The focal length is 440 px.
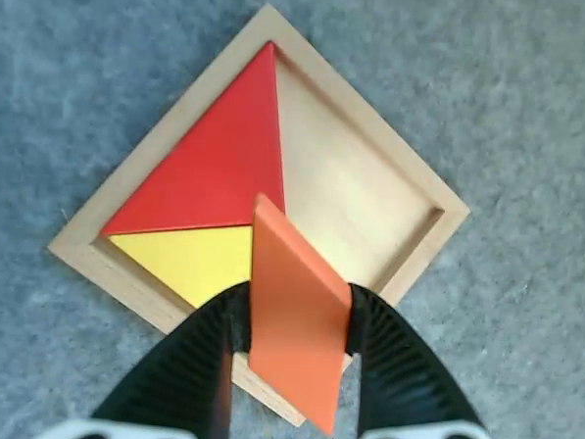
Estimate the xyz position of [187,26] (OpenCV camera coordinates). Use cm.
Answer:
(-4.0, -7.3, 17.0)

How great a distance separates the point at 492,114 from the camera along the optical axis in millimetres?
203

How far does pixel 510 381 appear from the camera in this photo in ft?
0.711

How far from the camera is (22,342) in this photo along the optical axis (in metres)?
0.167

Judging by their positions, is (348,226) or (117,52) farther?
(348,226)

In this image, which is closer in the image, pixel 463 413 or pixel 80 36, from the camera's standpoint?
pixel 463 413

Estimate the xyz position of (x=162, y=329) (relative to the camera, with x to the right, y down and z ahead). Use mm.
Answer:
(-49, 42, 170)

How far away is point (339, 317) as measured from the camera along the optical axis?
115mm

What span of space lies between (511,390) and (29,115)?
0.242 meters

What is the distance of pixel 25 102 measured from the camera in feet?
0.527

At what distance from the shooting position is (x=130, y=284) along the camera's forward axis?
0.166 m

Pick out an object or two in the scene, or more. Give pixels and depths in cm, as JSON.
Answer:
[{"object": "tray", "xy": [373, 121], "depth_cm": 18.0}]

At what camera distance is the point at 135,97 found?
16.8 centimetres

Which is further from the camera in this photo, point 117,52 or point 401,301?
point 401,301

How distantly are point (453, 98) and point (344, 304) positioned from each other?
0.421ft

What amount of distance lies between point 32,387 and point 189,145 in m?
0.107

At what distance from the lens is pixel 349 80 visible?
186 mm

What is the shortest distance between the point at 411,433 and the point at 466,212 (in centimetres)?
13.6
